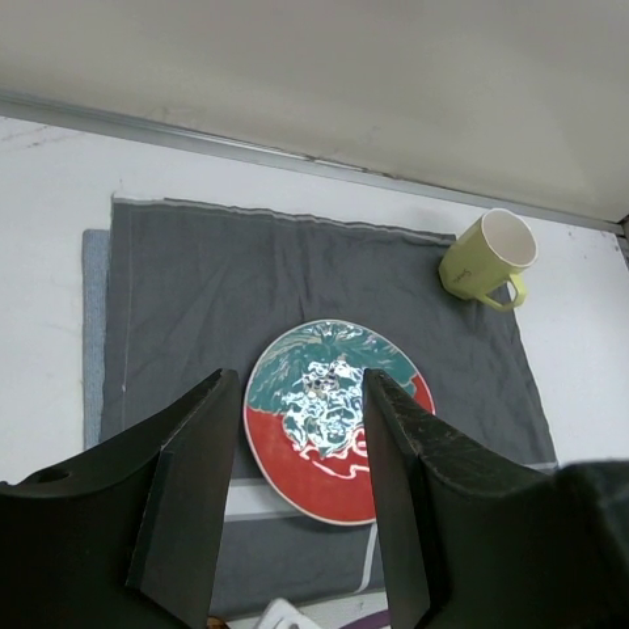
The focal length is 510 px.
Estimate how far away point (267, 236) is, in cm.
61.1
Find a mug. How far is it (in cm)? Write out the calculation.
Location: (488, 258)
Endpoints: (477, 299), (505, 210)
Apparent span = √((505 - 477)² + (299 - 210)²) = 93 px
Actual span ≈ 11.4 cm
Distance from the camera = focal length × actual span / apparent span = 510 × 11.4 / 93 = 62.5 cm
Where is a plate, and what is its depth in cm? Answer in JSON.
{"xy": [304, 406], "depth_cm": 53.9}
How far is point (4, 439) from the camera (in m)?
0.433
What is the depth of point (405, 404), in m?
0.111
